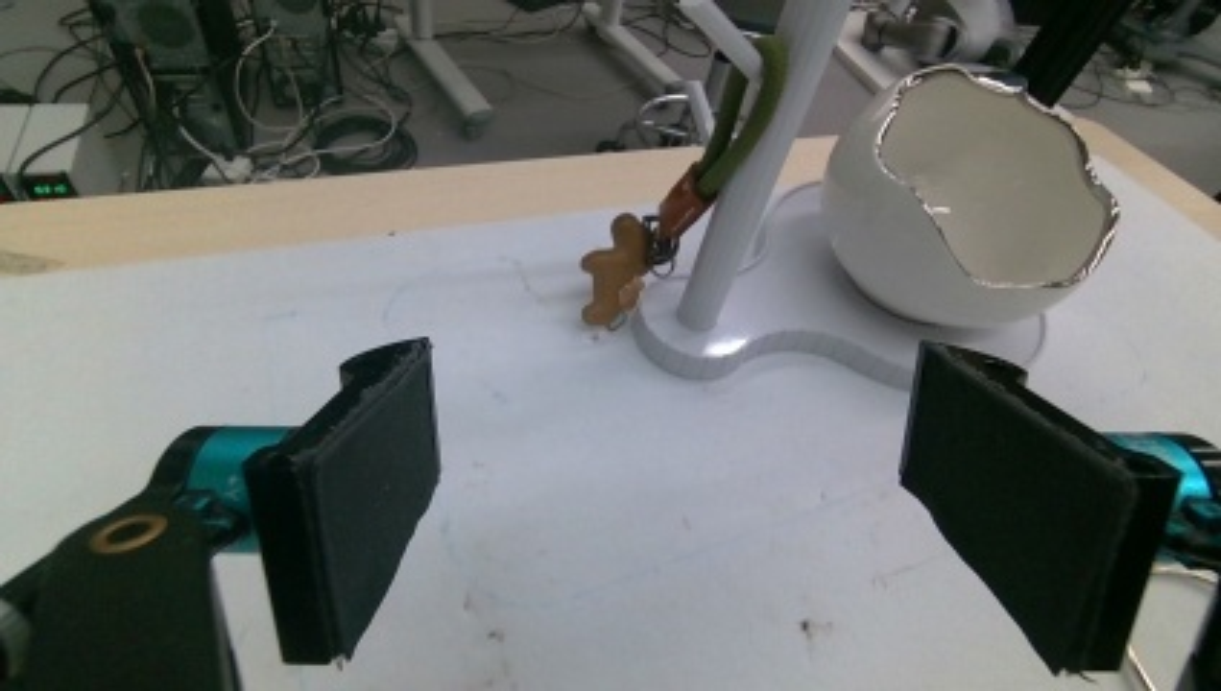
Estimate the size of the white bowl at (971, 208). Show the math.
True size ≈ 12.5 cm
Edges: (866, 109), (1058, 300)
Size in pixels = √((1058 - 866)² + (300 - 109)²) = 271 px
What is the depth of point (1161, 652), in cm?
25.2
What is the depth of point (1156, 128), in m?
2.22
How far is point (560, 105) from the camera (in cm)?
168.0
